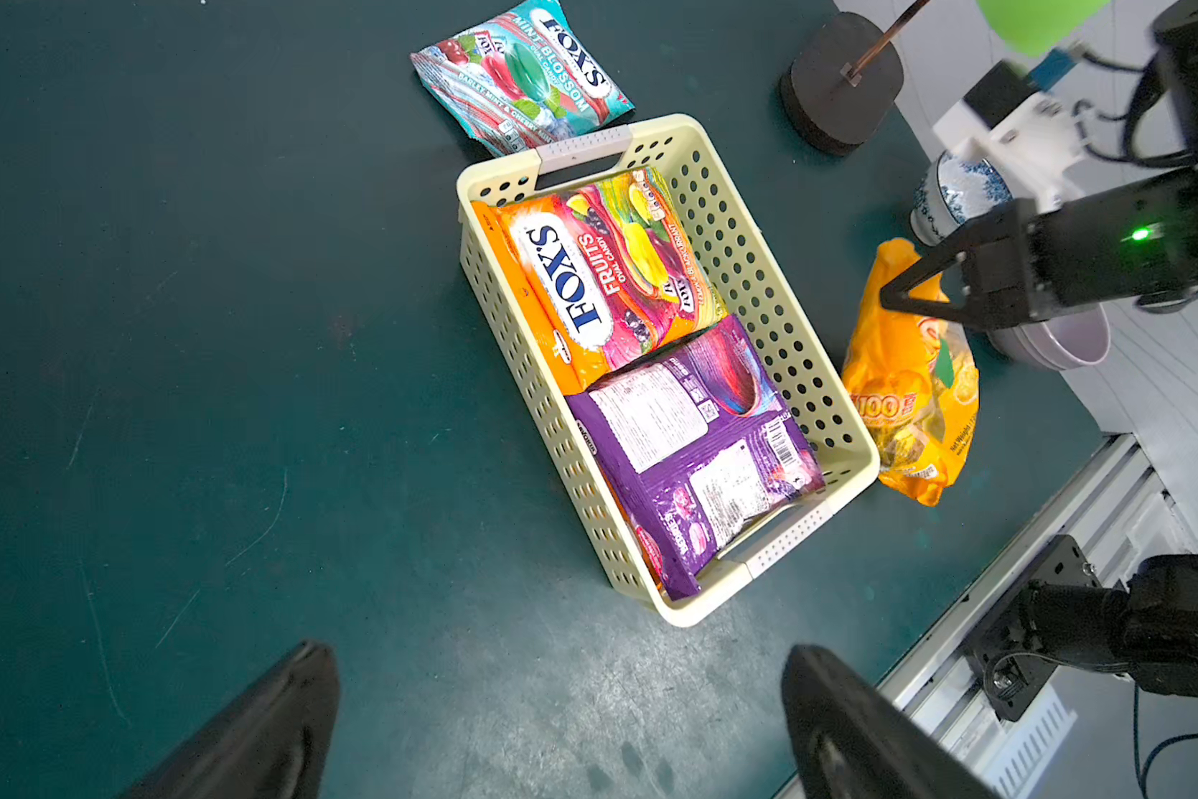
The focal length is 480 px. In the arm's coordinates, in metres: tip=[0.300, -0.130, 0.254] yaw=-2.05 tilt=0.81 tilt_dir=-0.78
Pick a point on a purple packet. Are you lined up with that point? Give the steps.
Purple packet: pixel (700, 447)
Going straight down, the gripper lands at: (450, 593)
Error right in the image ≈ 0.148 m
Error up in the image ≈ 0.085 m
Image right, in the arm's axes = (cos(yaw), sin(yaw)) = (cos(-2.05), sin(-2.05)) = (-0.461, -0.887)
Image up, in the arm's axes = (-sin(yaw), cos(yaw)) = (0.887, -0.461)
Move = error right · image right + error up · image up = 0.148 · (-0.461, -0.887) + 0.085 · (0.887, -0.461) = (0.007, -0.170) m
Target = tip + move = (0.300, -0.130) + (0.007, -0.170) = (0.307, -0.300) m
Length of the move = √(0.007² + (-0.170)²) = 0.170 m
Lined up (within 0.02 m)? 0.170 ≥ 0.02, so no
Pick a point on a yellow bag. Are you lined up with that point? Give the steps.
Yellow bag: pixel (910, 375)
Going straight down, the gripper lands at: (450, 593)
Error right in the image ≈ 0.336 m
Error up in the image ≈ 0.147 m
Image right, in the arm's axes = (cos(yaw), sin(yaw)) = (cos(-2.05), sin(-2.05)) = (-0.461, -0.887)
Image up, in the arm's axes = (-sin(yaw), cos(yaw)) = (0.887, -0.461)
Move = error right · image right + error up · image up = 0.336 · (-0.461, -0.887) + 0.147 · (0.887, -0.461) = (-0.025, -0.366) m
Target = tip + move = (0.300, -0.130) + (-0.025, -0.366) = (0.275, -0.496) m
Length of the move = √((-0.025)² + (-0.366)²) = 0.367 m
Lined up (within 0.02 m)? 0.367 ≥ 0.02, so no
